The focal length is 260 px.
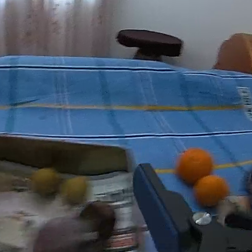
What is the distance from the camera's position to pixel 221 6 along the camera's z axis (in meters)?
2.232

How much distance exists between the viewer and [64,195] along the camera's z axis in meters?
0.242

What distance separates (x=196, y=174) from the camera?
0.284m

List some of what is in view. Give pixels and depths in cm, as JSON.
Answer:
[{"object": "open box", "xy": [57, 150], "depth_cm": 25.5}, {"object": "dark stool", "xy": [149, 40], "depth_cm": 205.6}]

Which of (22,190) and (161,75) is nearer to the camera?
(22,190)

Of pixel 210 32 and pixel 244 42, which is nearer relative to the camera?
pixel 244 42

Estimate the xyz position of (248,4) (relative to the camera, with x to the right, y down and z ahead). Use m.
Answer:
(1.301, -1.127, 2.140)

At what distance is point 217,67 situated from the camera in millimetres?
2156

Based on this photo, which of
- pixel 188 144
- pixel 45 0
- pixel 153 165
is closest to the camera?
pixel 153 165

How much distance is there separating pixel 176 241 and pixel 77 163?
20.1 cm

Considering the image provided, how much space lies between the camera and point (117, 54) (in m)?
2.557

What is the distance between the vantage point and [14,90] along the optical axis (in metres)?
0.390

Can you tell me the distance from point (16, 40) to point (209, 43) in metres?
1.906

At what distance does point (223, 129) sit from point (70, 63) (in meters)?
0.296

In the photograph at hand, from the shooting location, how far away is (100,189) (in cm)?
26.1

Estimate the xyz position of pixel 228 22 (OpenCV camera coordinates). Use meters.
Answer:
(1.088, -0.974, 2.280)

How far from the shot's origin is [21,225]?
0.202 meters

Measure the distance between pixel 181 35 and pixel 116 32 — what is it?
684mm
